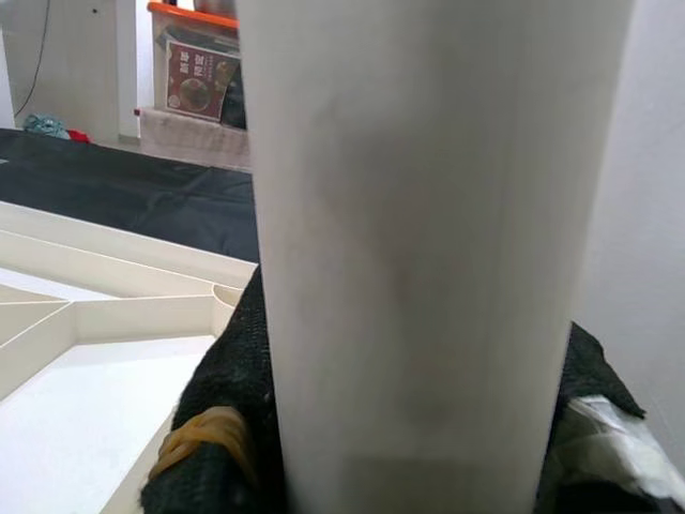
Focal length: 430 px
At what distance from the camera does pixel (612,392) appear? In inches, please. ~2.6 inches
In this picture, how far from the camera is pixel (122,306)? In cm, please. ~31.3 centimetres
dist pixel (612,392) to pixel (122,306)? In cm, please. ~31.8 centimetres
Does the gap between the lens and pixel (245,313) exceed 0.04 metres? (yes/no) yes
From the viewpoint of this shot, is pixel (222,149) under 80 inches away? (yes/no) yes
